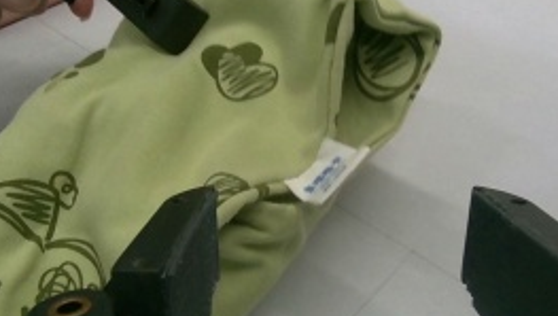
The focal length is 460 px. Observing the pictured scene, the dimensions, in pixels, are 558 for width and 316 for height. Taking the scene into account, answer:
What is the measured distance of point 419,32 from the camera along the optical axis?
188 mm

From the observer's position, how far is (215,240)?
0.342ft

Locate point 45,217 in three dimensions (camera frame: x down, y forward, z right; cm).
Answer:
(2.1, 16.5, -8.2)

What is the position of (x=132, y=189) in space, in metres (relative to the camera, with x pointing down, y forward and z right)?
(0.011, 0.163, -0.051)

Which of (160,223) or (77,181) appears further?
(77,181)

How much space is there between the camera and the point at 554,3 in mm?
328

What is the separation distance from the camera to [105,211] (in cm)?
16.1

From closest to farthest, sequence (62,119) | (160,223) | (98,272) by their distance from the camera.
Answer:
1. (160,223)
2. (98,272)
3. (62,119)

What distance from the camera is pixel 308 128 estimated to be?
180 mm

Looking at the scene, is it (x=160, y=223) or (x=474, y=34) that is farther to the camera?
(x=474, y=34)

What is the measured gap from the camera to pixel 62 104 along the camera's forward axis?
180 millimetres

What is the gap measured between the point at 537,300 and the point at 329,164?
10.3 cm

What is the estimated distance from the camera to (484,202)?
3.77 inches

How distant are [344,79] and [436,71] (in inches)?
4.20

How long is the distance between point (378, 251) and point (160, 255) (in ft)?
0.431

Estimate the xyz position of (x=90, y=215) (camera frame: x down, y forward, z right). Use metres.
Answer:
(0.020, 0.163, -0.066)

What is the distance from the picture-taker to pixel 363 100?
0.196 meters

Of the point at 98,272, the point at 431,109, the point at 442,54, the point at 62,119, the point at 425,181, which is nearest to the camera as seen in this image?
the point at 98,272

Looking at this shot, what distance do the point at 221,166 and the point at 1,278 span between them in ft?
0.266

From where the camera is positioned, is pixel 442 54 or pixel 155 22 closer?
pixel 155 22

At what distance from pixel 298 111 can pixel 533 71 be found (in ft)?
0.568

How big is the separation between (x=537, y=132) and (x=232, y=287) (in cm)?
17.8

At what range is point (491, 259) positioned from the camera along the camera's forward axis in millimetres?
91
